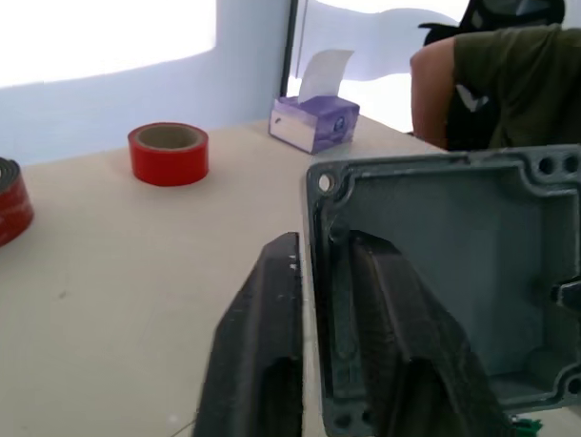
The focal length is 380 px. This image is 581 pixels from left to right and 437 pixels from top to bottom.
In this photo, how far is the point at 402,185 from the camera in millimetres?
103

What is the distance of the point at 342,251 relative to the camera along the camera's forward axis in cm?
9.6

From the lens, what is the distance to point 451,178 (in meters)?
0.105

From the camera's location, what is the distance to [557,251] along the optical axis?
0.107 meters

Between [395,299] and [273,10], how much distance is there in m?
1.003

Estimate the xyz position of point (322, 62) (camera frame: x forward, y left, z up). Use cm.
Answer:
(59.7, -5.1, 25.0)

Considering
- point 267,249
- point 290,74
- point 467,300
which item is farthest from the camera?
point 290,74

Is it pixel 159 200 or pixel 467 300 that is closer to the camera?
pixel 467 300

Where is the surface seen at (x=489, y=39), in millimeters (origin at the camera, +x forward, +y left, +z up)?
(837, -449, 404)

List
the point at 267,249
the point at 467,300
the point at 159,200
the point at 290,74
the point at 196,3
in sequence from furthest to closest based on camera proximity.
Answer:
the point at 290,74
the point at 196,3
the point at 159,200
the point at 467,300
the point at 267,249

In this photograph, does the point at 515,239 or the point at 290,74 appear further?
the point at 290,74

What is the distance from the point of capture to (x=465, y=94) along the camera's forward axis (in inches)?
35.58

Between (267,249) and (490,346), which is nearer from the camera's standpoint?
(267,249)

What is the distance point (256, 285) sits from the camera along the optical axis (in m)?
0.072

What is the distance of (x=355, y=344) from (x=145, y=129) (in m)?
0.474

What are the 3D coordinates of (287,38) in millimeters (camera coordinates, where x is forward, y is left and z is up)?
(980, 9, 474)

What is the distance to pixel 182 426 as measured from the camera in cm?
22.7

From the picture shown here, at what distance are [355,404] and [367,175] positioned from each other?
0.198 feet

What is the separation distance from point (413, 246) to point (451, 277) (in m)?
0.015

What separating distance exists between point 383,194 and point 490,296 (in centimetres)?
4.4

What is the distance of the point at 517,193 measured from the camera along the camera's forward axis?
10.6cm

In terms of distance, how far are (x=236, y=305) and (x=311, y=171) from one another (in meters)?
0.044

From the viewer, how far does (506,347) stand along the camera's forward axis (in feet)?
0.361
